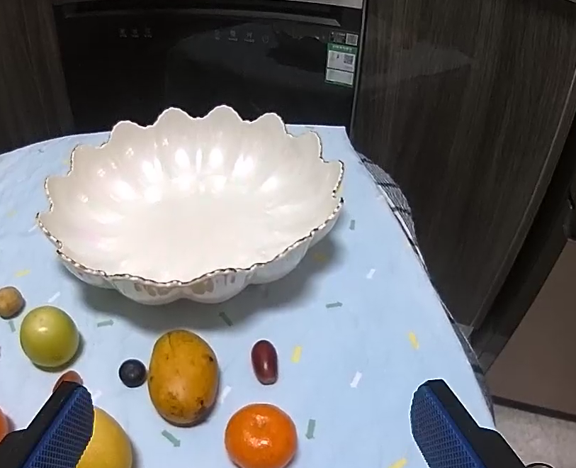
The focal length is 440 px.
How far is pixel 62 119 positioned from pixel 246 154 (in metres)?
0.577

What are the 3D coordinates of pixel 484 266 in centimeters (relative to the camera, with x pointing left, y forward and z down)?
(-35.8, 73.7, 5.3)

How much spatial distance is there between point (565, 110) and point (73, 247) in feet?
2.107

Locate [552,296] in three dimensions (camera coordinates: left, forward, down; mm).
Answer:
(-408, 576, 88)

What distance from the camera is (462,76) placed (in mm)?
557

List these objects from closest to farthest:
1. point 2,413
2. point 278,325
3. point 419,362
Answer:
point 2,413, point 419,362, point 278,325

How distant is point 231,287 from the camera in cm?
30.8

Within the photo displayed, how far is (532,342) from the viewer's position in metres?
0.645

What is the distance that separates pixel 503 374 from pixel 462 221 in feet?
0.974

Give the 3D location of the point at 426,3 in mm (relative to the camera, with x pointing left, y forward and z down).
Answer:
(-190, 511, -311)

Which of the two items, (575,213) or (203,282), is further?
(575,213)

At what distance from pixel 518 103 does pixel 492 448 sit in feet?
1.962

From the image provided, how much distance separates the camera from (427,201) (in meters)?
0.701

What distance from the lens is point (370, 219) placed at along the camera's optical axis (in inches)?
17.43

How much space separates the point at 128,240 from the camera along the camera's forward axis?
0.403m

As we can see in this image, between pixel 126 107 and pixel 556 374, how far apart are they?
0.954 meters

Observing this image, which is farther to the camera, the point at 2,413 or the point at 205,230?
the point at 205,230

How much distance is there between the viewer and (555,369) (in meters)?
0.662

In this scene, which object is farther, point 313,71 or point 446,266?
point 446,266

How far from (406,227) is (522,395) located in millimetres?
544

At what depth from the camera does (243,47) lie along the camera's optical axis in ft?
2.089

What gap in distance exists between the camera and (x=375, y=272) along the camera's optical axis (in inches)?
15.25

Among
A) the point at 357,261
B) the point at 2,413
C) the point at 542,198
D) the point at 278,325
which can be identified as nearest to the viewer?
the point at 2,413
